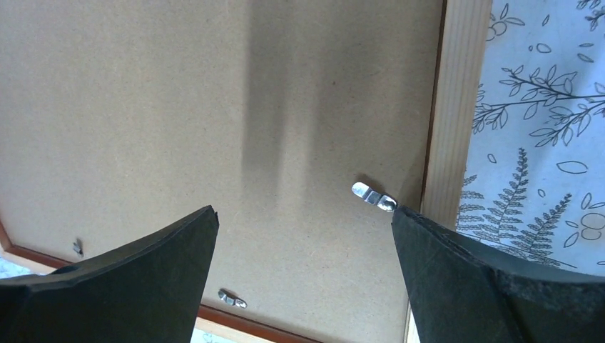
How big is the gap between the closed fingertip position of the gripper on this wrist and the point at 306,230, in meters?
0.034

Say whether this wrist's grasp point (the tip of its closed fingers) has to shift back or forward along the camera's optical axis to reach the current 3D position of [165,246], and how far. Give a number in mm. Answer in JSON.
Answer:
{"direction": "back", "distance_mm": 53}

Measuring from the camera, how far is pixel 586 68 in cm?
11.4

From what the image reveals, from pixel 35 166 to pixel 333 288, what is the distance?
0.266 m

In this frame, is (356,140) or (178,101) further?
(178,101)

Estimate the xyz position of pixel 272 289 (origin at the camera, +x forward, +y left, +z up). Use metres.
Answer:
(0.209, 0.023, -0.078)

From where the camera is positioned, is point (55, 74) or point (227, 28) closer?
point (227, 28)

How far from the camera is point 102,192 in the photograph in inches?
9.34

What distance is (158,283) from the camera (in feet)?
0.299

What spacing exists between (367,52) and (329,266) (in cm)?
11.9

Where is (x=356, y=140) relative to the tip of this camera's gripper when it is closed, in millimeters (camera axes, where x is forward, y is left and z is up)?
(0, -25, 35)

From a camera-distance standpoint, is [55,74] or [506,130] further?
[55,74]

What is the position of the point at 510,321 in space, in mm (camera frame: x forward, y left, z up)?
(63, -42, -30)

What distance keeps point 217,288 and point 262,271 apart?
4.9 cm

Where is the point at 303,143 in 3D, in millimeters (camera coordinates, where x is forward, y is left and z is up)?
(160, 1, 16)

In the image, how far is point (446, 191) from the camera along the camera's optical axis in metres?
0.132

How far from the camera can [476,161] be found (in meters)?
0.140

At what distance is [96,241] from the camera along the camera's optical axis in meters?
0.265

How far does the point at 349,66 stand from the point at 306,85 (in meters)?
0.023

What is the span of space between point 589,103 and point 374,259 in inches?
4.56

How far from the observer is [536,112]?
12.5 cm

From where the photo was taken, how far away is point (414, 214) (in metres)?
0.127

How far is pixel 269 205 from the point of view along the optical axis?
183 millimetres

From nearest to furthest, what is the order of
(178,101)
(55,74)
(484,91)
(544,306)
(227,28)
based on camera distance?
(544,306)
(484,91)
(227,28)
(178,101)
(55,74)

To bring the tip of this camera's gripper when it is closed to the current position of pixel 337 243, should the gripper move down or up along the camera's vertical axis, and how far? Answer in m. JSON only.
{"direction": "down", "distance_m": 0.020}

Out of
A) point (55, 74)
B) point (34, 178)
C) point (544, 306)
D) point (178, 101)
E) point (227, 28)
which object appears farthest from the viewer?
point (34, 178)

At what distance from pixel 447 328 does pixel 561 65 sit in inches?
4.20
